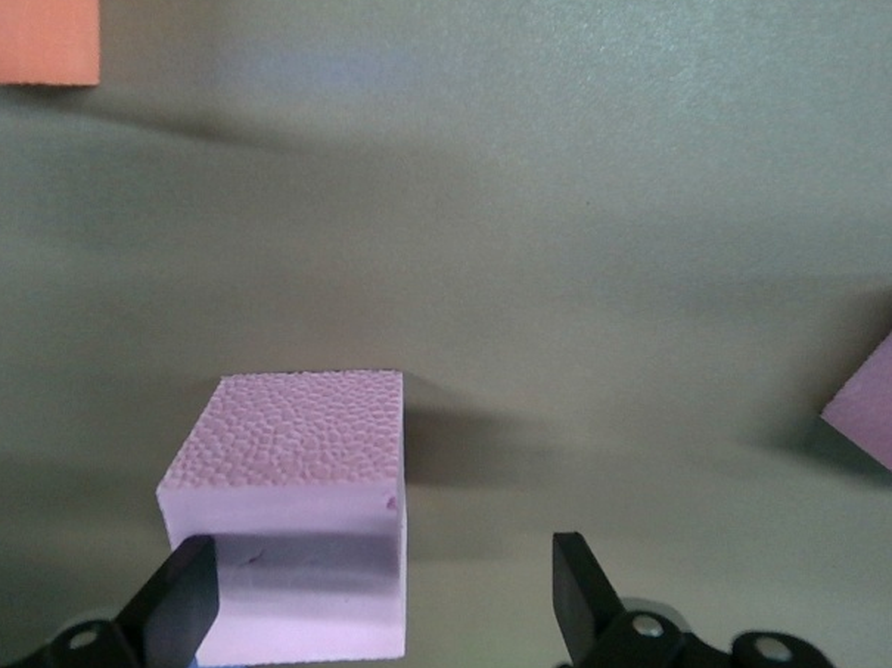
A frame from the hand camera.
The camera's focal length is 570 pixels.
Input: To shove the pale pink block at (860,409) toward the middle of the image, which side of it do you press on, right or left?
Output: right
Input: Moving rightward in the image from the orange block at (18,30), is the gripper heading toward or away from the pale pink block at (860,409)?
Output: toward
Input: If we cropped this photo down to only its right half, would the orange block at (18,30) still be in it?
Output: no
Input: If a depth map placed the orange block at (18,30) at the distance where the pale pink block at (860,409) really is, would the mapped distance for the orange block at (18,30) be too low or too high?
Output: too high
